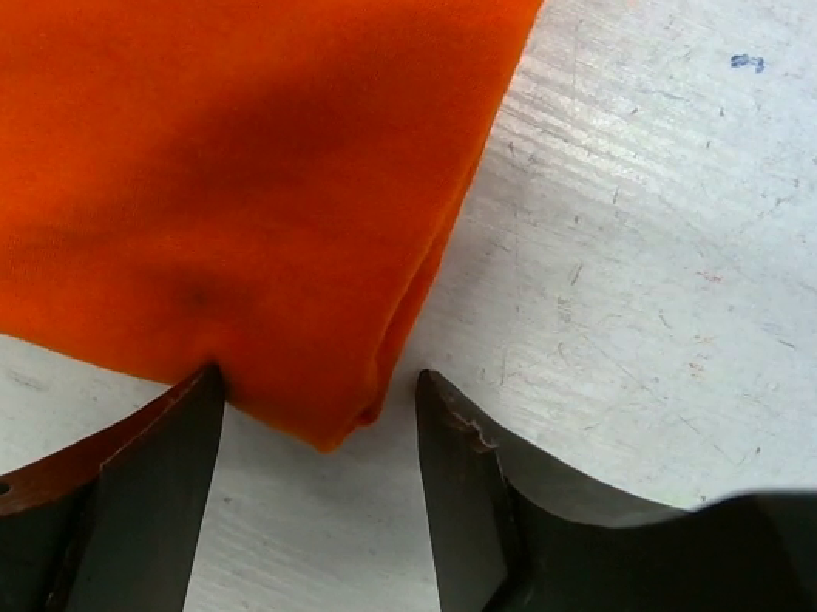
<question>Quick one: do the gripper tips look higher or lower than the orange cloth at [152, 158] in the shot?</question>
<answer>The gripper tips are lower in the shot.</answer>
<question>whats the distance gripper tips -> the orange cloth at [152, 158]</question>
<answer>About 6.5 cm from the orange cloth.</answer>
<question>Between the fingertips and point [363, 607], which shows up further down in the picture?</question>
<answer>In the picture, point [363, 607] appears further down.</answer>
